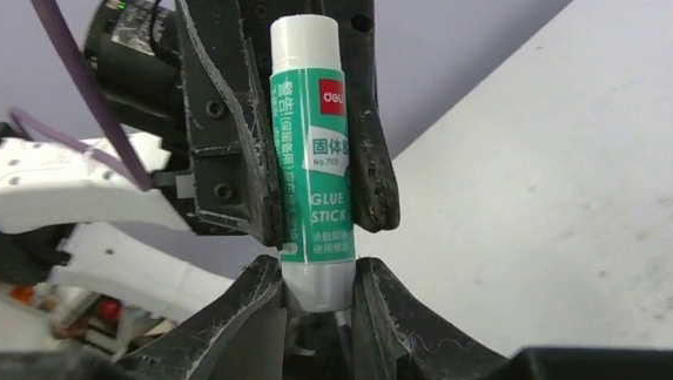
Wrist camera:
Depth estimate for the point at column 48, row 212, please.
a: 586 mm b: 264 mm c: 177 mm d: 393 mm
d
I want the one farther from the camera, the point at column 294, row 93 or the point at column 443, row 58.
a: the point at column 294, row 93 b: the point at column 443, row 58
b
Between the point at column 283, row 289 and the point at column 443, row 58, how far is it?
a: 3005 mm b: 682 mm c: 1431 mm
b
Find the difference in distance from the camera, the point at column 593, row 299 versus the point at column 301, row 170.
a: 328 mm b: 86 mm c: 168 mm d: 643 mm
a
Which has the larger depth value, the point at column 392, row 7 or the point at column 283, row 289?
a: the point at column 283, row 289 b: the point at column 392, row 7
b
